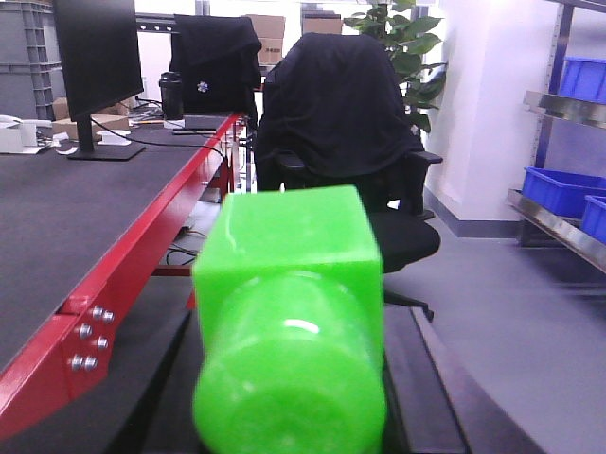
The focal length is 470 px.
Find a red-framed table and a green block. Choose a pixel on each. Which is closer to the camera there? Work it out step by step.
Red-framed table: at (143, 256), depth ≈ 85.0 cm
Green block: at (289, 359), depth ≈ 7.5 cm
Depths: 7.5 < 85.0
Answer: green block
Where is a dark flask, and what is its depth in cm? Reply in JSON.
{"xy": [171, 95], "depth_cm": 173.3}
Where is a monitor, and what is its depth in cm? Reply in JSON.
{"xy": [96, 66], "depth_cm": 122.1}
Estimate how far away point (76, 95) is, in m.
1.133
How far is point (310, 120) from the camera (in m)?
1.793
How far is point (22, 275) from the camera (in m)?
0.689
